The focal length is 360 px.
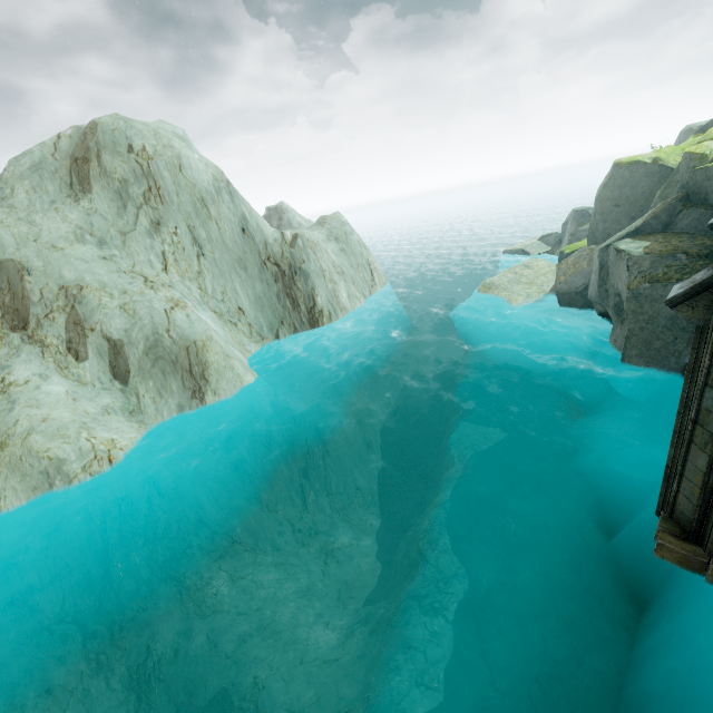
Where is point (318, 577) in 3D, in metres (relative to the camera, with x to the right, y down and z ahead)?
(-1.67, 9.59, 15.45)

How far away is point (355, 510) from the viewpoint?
1980 cm

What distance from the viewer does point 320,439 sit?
1930 centimetres

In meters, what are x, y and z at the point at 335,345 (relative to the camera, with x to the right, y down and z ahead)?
(-1.39, -0.72, 24.12)

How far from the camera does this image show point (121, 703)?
445 inches

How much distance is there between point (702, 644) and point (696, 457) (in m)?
3.15

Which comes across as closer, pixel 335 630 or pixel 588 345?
pixel 335 630

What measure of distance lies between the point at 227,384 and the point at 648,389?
673 inches

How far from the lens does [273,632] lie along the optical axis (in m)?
12.3

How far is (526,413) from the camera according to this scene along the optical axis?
17719 millimetres

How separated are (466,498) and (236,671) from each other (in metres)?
9.49

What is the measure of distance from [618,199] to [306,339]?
19734mm

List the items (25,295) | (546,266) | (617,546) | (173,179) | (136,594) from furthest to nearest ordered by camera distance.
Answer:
1. (546,266)
2. (173,179)
3. (25,295)
4. (136,594)
5. (617,546)

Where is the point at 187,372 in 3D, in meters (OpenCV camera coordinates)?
(-7.75, 0.74, 16.36)

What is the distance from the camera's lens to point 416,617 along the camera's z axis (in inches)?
408

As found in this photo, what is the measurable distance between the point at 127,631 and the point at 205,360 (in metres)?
10.2

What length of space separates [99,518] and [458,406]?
17.0 meters

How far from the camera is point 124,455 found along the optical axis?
1372 cm

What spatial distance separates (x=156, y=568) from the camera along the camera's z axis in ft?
42.0

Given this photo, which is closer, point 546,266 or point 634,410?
point 634,410

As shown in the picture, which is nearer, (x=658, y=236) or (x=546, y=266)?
(x=658, y=236)

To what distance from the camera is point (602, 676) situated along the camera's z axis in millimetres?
8305

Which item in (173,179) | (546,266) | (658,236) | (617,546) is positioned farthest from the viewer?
(546,266)
